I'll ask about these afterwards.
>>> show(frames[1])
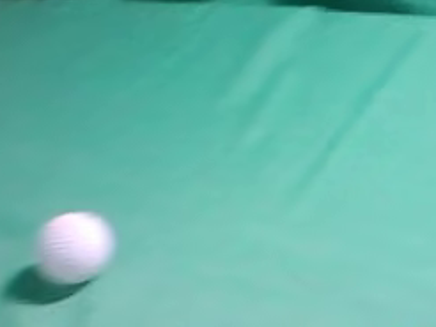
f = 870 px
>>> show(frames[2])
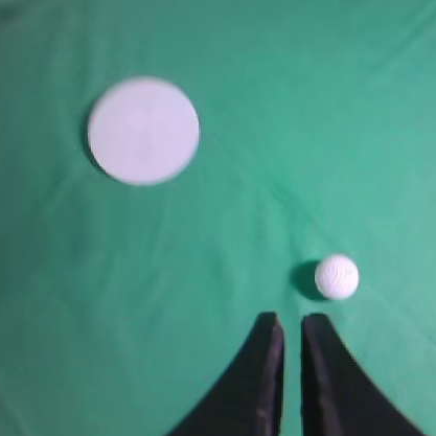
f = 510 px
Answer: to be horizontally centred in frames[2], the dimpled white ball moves left.
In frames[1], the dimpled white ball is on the left.
